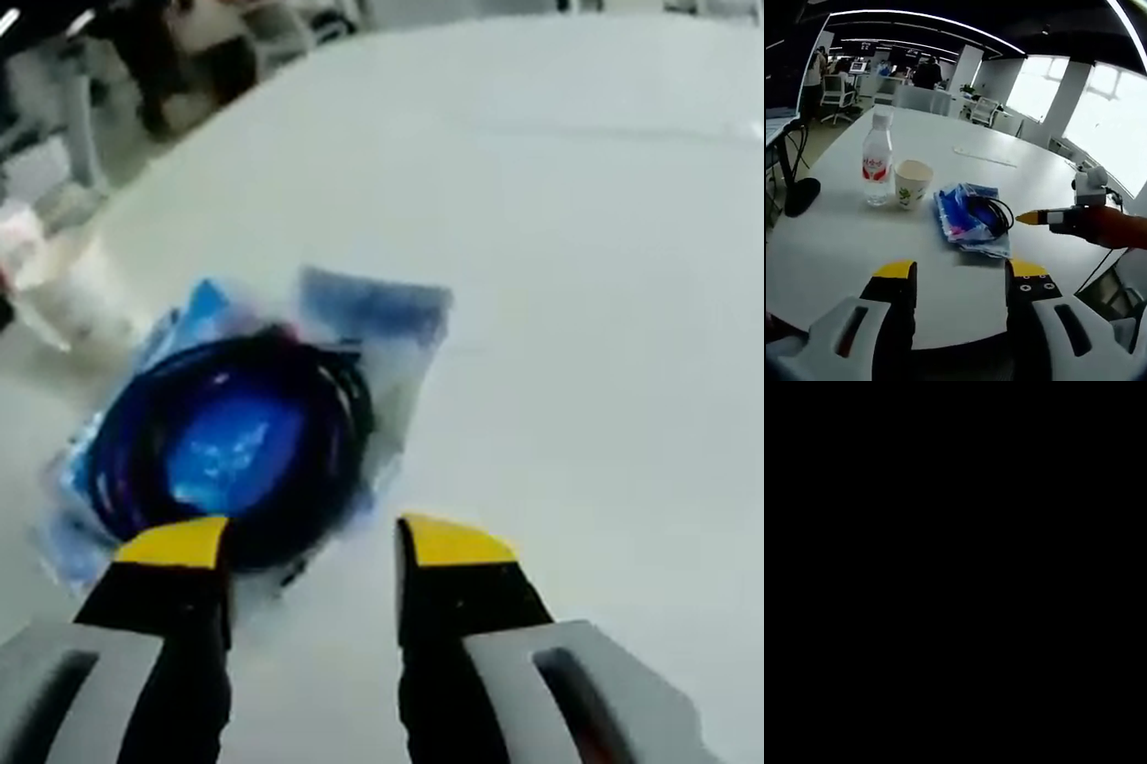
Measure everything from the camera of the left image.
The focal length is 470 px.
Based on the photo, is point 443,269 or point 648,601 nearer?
point 648,601

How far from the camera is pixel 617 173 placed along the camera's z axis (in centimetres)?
28.1

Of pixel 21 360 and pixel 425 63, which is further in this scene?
pixel 425 63

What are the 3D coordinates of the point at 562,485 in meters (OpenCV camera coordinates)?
(0.070, 0.041, 0.168)

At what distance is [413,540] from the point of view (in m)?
0.099

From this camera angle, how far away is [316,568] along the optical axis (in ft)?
0.553

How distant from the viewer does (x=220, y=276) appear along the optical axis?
313mm

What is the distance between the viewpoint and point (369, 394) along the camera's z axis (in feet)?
0.603

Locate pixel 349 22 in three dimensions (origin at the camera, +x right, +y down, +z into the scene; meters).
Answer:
(-0.123, -2.391, 2.470)

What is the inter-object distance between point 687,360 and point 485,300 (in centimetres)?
11.0

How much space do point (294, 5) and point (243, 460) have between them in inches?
119.17

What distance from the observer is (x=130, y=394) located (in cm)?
19.3

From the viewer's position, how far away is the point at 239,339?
20.8cm

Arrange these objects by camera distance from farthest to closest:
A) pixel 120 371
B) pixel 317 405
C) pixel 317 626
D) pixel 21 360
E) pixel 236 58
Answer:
pixel 236 58 → pixel 21 360 → pixel 120 371 → pixel 317 405 → pixel 317 626

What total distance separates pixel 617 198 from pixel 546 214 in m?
0.054

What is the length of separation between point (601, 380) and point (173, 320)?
0.226 metres

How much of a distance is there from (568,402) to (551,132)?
0.876 feet

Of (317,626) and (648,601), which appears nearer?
(648,601)

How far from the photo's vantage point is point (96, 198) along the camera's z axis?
123.8 cm

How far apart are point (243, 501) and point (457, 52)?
688 mm

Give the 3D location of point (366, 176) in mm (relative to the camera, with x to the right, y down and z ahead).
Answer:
(-9, -166, 357)

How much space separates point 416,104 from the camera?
1.456ft

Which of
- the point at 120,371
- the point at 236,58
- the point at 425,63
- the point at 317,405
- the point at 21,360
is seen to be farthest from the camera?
the point at 236,58
